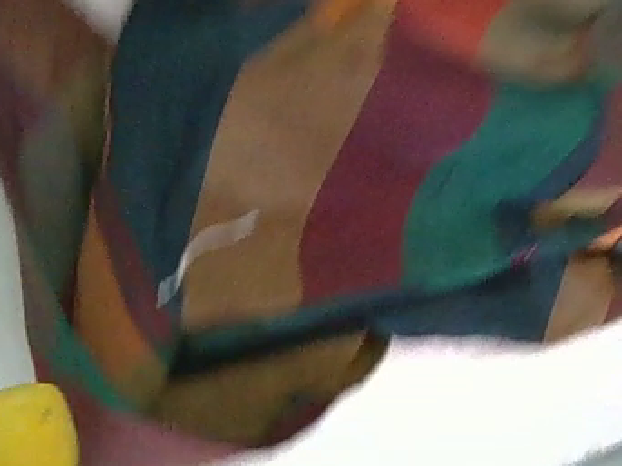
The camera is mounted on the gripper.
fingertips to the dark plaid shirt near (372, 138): 121 mm
